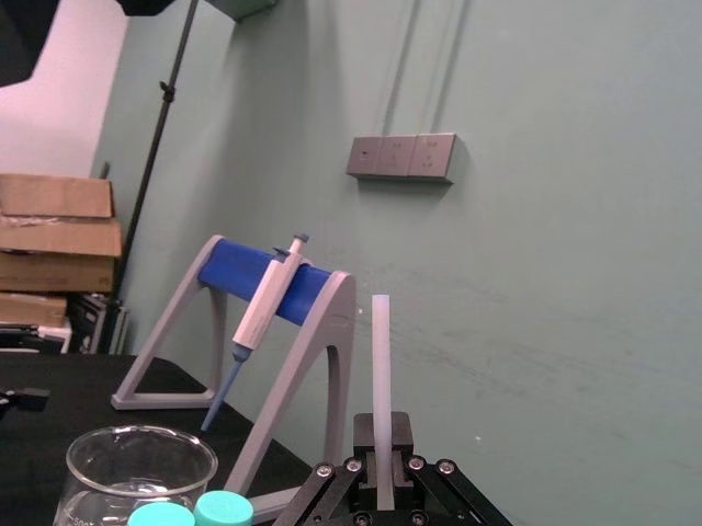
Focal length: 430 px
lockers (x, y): not in the image
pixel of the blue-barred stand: 338,295
